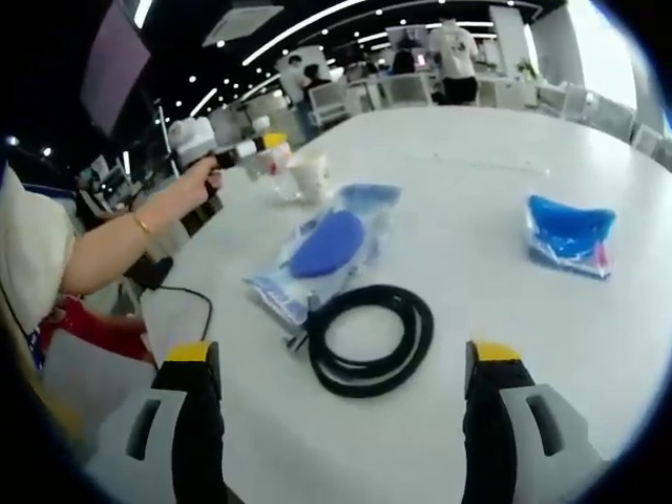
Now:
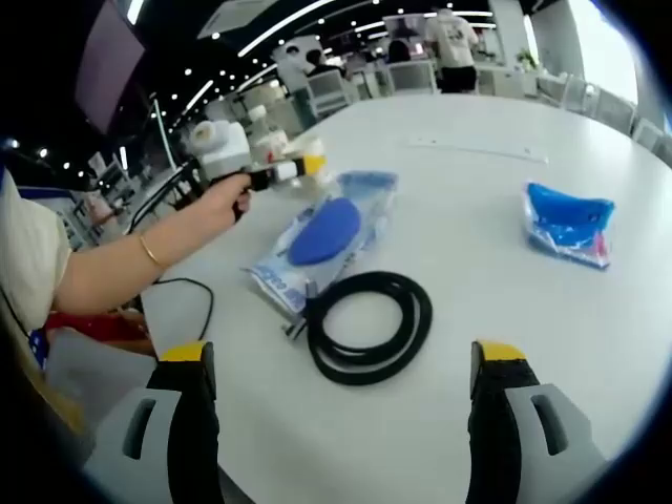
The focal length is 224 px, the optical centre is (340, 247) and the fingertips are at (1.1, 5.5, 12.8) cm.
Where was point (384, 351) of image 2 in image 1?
[386, 364]
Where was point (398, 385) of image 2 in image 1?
[399, 399]
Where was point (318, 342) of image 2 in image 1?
[320, 355]
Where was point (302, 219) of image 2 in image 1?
[305, 232]
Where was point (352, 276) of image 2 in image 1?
[354, 290]
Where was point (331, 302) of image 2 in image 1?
[333, 316]
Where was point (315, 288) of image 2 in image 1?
[317, 301]
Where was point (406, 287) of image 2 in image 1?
[408, 300]
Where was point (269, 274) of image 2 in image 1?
[270, 286]
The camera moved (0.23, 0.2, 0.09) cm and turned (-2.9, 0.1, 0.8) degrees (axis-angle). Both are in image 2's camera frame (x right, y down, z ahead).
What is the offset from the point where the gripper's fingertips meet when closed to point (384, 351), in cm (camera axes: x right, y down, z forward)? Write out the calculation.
Match in image 1: (386, 364)
Lens distortion: too large to triangulate
Depth ≈ 15.7 cm
Right of the camera ≈ 3.4 cm
Down from the camera ≈ 8.0 cm
Offset = (right, down, depth) − fingertips = (3.4, 8.0, 15.7) − (1.1, 5.5, 12.8) = (2.3, 2.5, 2.9) cm
Between the fingers? no
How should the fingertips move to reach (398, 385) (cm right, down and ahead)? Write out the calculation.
Match in image 1: (399, 399)
Lens distortion: too large to triangulate
Depth ≈ 14.0 cm
Right of the camera ≈ 4.3 cm
Down from the camera ≈ 10.4 cm
Offset = (right, down, depth) − fingertips = (4.3, 10.4, 14.0) − (1.1, 5.5, 12.8) = (3.2, 4.9, 1.2) cm
Between the fingers? no
